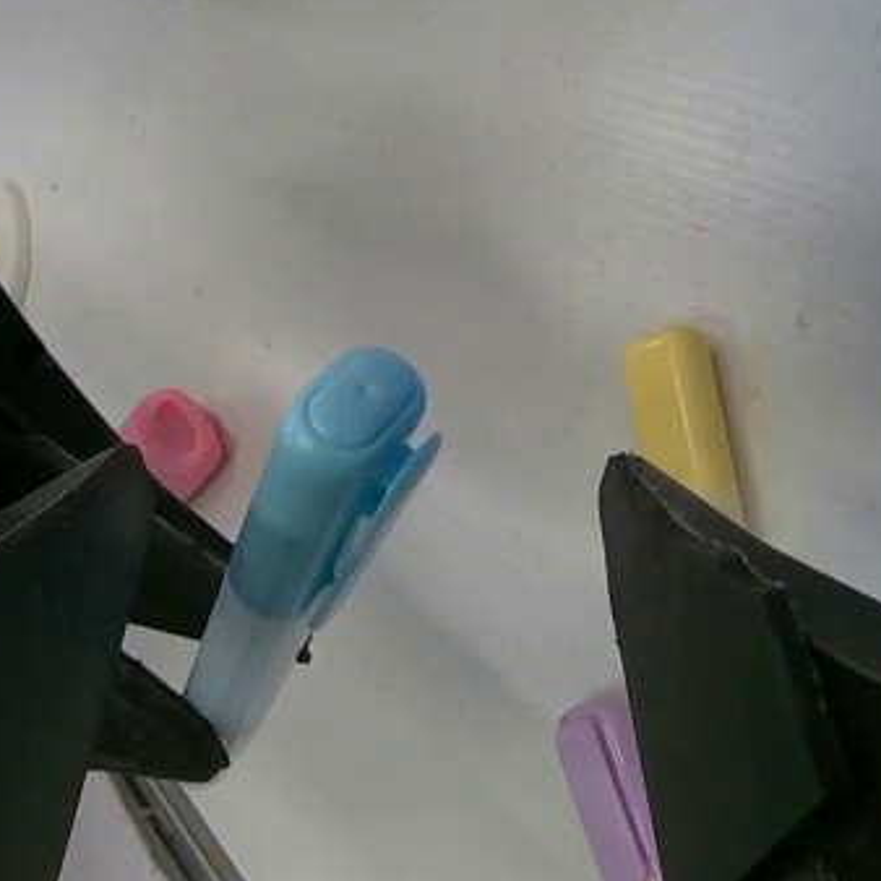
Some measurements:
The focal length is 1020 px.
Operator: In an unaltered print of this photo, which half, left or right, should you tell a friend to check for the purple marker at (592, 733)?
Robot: right
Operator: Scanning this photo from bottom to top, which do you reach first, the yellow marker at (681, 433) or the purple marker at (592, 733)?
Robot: the purple marker
